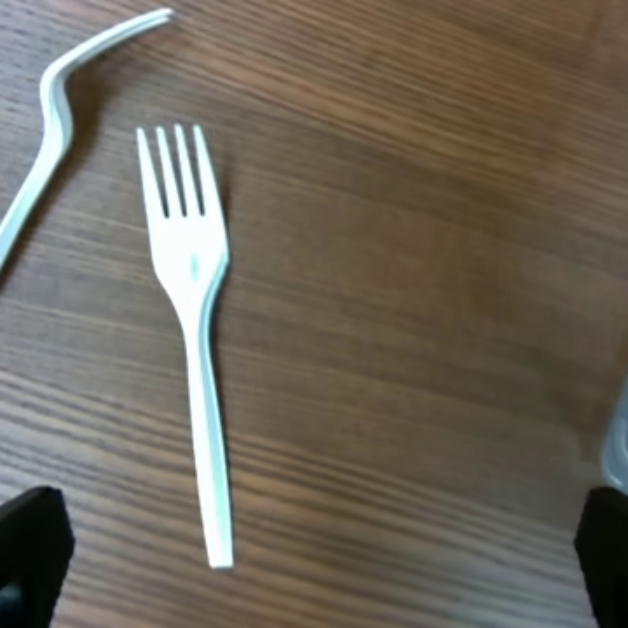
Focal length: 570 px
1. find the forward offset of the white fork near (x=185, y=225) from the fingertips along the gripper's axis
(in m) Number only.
0.123
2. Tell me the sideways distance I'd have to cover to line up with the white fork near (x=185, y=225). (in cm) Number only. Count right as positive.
-5.0
